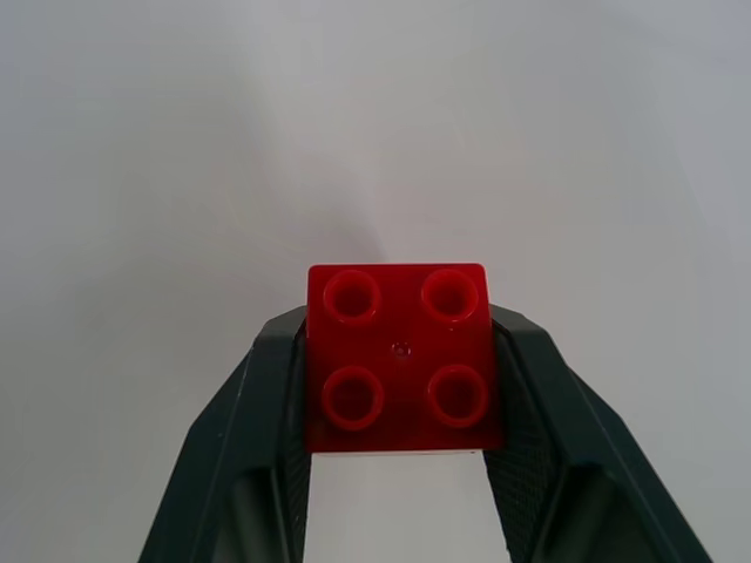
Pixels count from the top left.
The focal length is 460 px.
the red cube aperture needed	31 millimetres.
